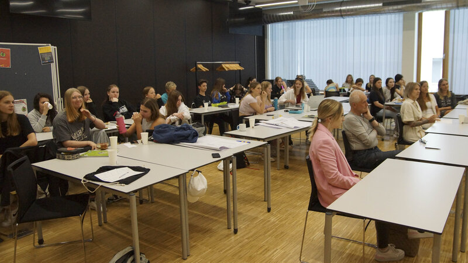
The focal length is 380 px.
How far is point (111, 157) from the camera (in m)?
3.029
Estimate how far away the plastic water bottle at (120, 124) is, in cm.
411.3
